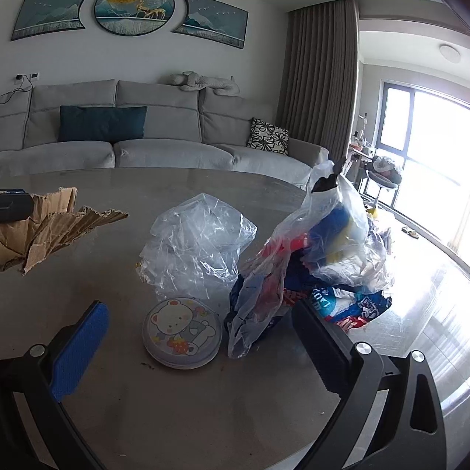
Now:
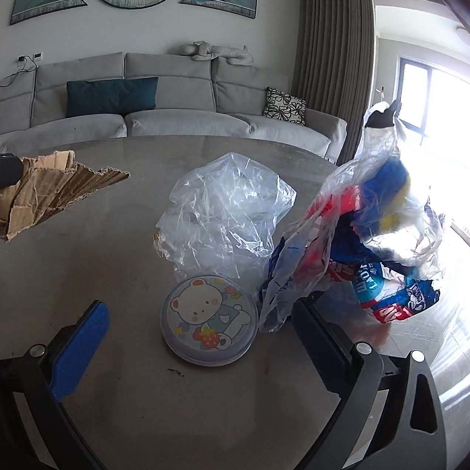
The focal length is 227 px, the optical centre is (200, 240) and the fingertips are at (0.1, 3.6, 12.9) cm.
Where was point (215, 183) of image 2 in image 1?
[189, 220]
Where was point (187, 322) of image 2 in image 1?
[163, 332]
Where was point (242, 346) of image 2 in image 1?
[207, 354]
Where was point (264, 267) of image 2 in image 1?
[229, 294]
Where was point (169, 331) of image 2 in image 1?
[148, 340]
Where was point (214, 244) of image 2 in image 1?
[188, 271]
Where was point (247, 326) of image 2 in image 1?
[212, 338]
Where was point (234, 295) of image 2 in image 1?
[203, 313]
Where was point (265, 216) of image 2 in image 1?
[230, 248]
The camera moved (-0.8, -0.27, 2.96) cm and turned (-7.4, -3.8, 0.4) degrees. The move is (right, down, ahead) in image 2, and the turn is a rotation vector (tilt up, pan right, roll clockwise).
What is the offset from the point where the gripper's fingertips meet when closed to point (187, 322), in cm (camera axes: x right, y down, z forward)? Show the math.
Match in image 1: (163, 332)
Lens distortion: too large to triangulate
Depth ~ 11.8 cm
Right of the camera ~ -0.7 cm
Down from the camera ~ 4.5 cm
From the fingertips = (right, down, depth) - fingertips = (-0.7, 4.5, 11.8) - (0.1, 3.6, 12.9) = (-0.8, 0.9, -1.1) cm
Is that point where the fingertips would close? yes
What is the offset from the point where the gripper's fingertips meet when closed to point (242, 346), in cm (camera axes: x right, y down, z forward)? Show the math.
Match in image 1: (207, 354)
Lens distortion: noticeable, but triangulation still works here
Without the rotation = (207, 354) rotated by (7.4, 3.8, -0.4) degrees = (222, 320)
Disparity in y = 320 - 346 = -26 px
Pixels from centre = 320 - 240 = 80 px
Depth = (focal length * move down - pixels from centre * move ahead) / disparity = (227 * (-0.27) - 80 * 2.96) / (-26) = (-61.29 - 236.8) / (-26) = -298.09 / (-26) = 11.5 cm
Right of the camera ~ 2.3 cm
Down from the camera ~ 5.9 cm
From the fingertips = (right, down, depth) - fingertips = (2.3, 5.9, 11.5) - (0.1, 3.6, 12.9) = (2.2, 2.3, -1.4) cm
Is that point where the fingertips would close? no
